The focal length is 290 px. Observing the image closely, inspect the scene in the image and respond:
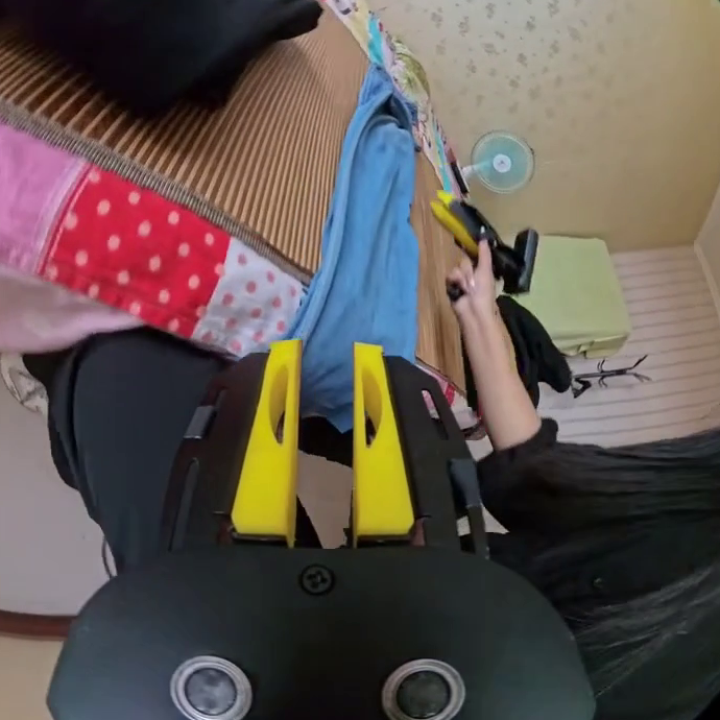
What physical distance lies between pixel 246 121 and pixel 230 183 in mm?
92

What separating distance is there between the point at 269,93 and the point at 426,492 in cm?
41.0

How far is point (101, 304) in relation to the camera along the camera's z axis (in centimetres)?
15.2

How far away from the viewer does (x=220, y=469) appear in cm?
6.9

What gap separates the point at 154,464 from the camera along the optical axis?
0.621ft

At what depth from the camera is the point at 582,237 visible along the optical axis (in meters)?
2.12

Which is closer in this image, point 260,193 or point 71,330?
point 71,330

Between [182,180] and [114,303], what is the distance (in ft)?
0.34

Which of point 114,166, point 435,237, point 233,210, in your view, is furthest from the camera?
point 435,237

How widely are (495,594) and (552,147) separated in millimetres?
2326

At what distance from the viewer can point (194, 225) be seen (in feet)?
0.59

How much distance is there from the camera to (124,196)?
136 mm

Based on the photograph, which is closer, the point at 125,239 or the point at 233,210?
the point at 125,239

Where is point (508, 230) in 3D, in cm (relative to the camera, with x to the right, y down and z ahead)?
(131.1, -110.7, 224.6)

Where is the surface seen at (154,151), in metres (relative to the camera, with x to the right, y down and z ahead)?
(-0.149, -0.155, 0.151)

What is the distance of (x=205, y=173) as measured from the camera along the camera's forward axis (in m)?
0.19

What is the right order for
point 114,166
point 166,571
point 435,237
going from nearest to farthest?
point 166,571, point 114,166, point 435,237

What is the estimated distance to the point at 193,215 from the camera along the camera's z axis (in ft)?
0.59

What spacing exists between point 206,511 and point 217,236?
0.20m

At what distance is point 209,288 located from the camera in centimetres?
19.8

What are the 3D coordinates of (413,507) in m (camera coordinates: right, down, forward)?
(0.014, 0.037, 0.068)

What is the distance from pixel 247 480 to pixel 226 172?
0.25 m
